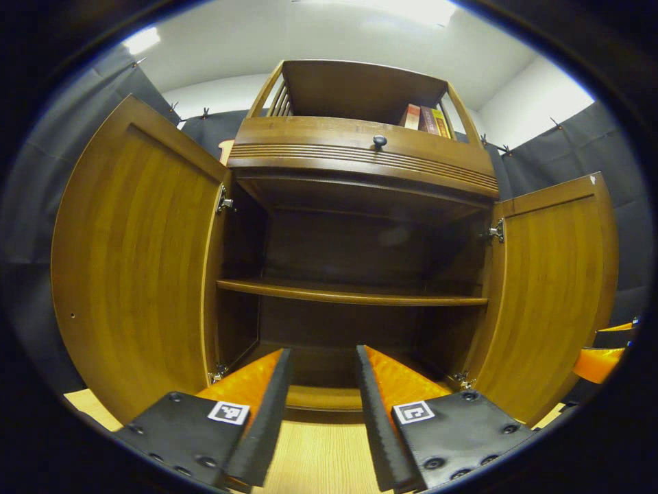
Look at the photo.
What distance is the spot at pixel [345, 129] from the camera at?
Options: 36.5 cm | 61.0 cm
36.5 cm
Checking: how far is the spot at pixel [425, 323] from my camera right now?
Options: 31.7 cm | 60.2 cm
60.2 cm
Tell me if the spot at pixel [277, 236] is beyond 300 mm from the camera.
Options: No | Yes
Yes
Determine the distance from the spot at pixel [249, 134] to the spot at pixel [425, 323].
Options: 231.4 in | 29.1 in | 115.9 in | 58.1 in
29.1 in
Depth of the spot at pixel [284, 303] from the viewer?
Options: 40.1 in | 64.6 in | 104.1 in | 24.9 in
24.9 in
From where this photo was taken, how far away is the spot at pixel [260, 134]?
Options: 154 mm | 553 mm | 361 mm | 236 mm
361 mm
